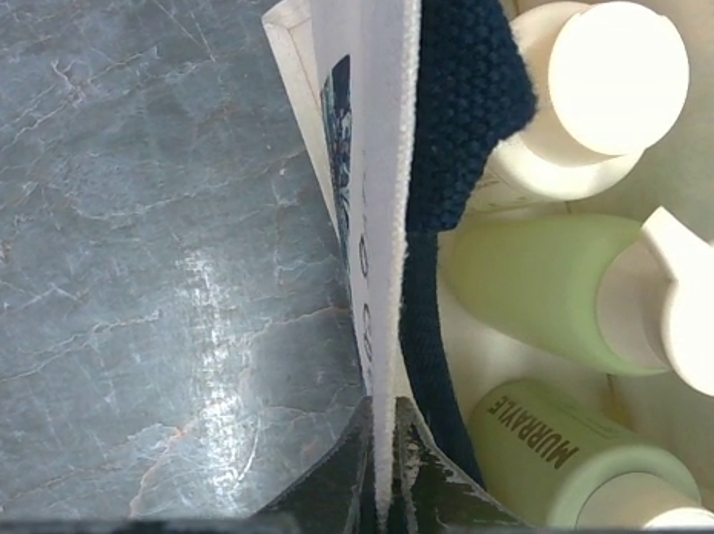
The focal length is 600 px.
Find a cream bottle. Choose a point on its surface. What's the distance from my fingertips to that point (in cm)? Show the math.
Where the fingertips would meet: pixel (385, 404), depth ≈ 14.9 cm
Cream bottle: pixel (608, 63), depth ≈ 18.0 cm
Ahead = object depth - fingertip depth = 18.0 - 14.9 = 3.1 cm
Right of the fingertips ≈ 6.7 cm
Down from the fingertips ≈ -9.9 cm
Straight-line distance = √(ahead² + right² + down²) = √(3.1² + 6.7² + (-9.9)²) = 12.3 cm
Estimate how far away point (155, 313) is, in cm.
31.5
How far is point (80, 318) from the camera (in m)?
0.309
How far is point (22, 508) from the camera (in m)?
0.317
